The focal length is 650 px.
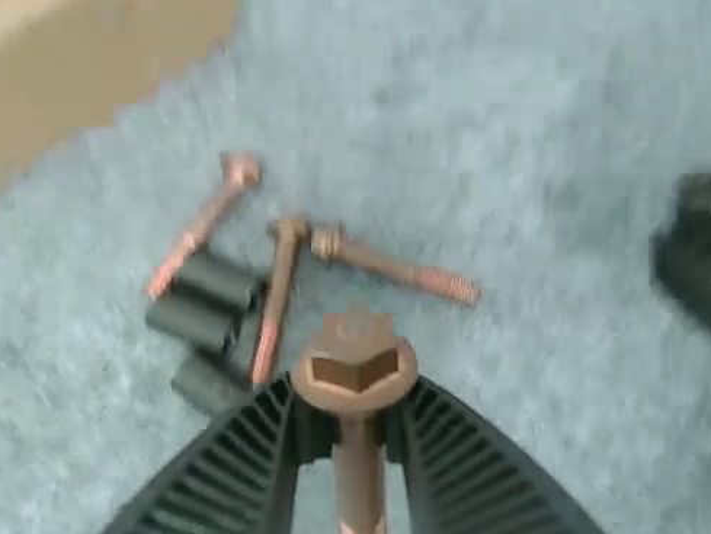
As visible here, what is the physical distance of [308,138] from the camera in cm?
31.7

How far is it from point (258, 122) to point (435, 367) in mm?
146

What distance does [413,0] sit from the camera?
1.145 feet

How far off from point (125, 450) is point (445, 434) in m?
0.194

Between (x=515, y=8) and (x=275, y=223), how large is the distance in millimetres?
180

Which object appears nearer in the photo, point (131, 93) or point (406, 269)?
point (406, 269)

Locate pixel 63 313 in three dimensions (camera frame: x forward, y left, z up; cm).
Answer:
(28.4, 12.3, -2.0)

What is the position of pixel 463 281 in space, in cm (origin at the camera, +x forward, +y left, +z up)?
(28.0, -4.6, -0.6)

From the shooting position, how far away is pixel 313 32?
0.342 m

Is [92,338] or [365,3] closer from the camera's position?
[92,338]

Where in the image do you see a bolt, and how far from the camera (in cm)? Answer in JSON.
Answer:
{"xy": [359, 514], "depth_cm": 12.2}

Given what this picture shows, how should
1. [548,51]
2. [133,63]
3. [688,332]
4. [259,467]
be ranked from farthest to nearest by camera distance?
[548,51] → [133,63] → [688,332] → [259,467]

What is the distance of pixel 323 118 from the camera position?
321mm

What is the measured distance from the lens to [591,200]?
304mm

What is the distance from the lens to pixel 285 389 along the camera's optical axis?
11.9cm

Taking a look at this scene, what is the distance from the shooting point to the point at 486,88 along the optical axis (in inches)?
12.91

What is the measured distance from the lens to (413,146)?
31.5 centimetres

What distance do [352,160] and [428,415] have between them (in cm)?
21.8
